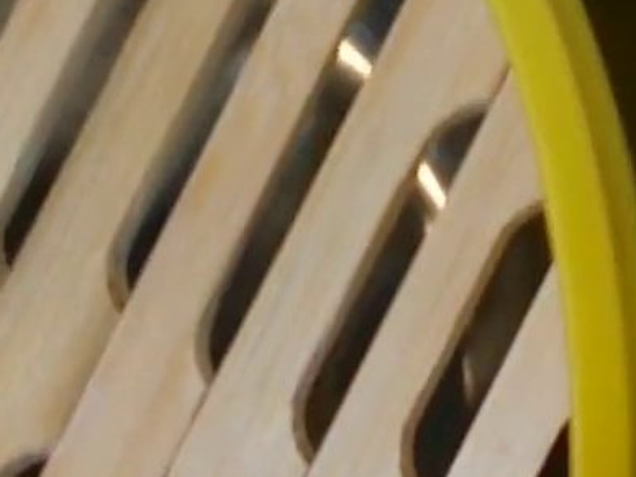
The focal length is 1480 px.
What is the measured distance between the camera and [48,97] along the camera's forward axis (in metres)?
0.20

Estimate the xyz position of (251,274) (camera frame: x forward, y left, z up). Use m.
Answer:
(0.192, 0.008, -0.005)

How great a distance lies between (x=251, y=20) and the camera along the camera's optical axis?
0.650 feet

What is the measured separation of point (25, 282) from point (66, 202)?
0.01 m

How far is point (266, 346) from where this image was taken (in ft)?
0.61

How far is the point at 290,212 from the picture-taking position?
19.0 centimetres

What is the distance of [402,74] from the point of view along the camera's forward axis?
7.17 inches

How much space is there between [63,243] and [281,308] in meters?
0.03

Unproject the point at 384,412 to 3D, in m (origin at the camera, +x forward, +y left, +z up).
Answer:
(0.181, -0.008, -0.021)

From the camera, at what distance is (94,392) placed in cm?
19.4

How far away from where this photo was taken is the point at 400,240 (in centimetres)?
18.6

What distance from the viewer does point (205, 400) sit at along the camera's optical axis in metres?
0.19

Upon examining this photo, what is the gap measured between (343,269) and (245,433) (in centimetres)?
2.4

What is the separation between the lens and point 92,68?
0.20m

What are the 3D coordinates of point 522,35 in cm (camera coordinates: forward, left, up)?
(13.5, -1.9, 1.9)
